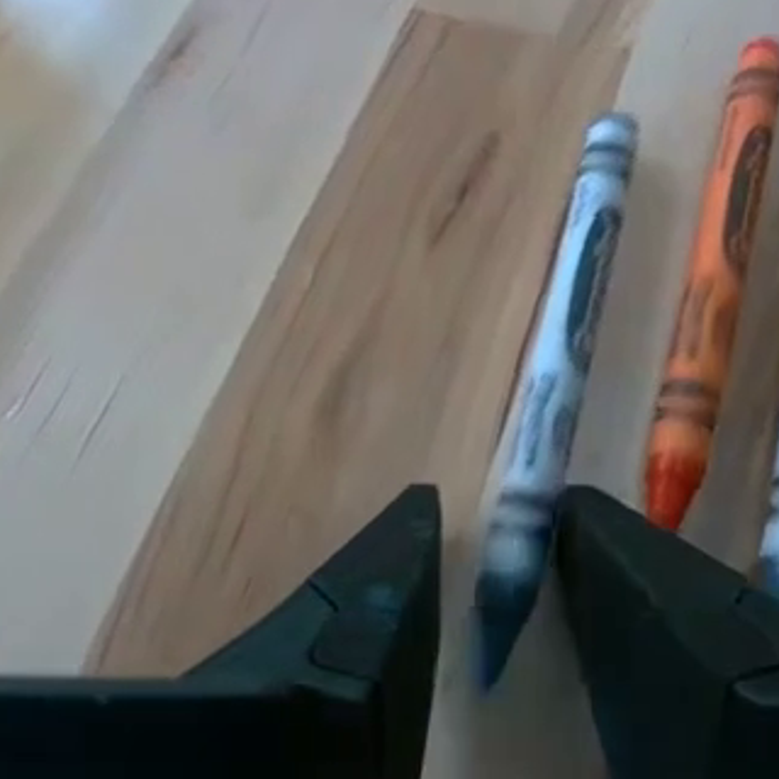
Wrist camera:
What sign is the grey-white crayon seen at x=514, y=561's horizontal offset from centre if leftward counts as positive, negative or positive?
=> Negative.
Which way would a fan aimed from the grey-white crayon seen at x=514, y=561 at the orange crayon seen at x=731, y=200 push the air, right or left as seen by the camera?
=> Right.
